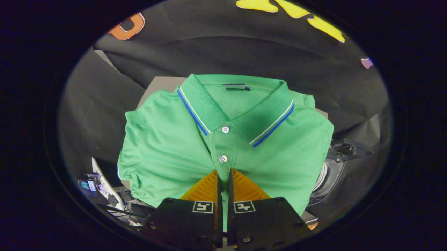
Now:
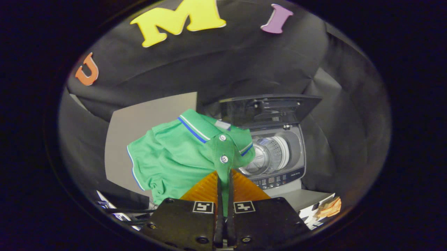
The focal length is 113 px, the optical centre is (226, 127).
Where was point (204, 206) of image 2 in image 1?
on the gripper
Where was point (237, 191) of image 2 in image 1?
on the gripper
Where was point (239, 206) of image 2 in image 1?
on the gripper
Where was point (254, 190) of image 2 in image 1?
on the gripper
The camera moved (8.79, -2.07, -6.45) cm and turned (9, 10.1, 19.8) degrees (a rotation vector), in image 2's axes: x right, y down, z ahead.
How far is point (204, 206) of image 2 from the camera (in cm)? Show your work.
Match in image 1: it moves with the camera, so can't triangulate
Depth by eye ≈ 5.9 cm
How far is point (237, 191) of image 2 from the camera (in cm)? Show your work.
Match in image 1: it moves with the camera, so can't triangulate
Depth by eye ≈ 8.9 cm
